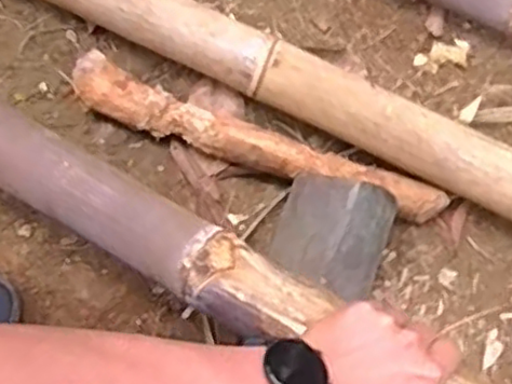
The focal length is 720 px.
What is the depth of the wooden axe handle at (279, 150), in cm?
72.0
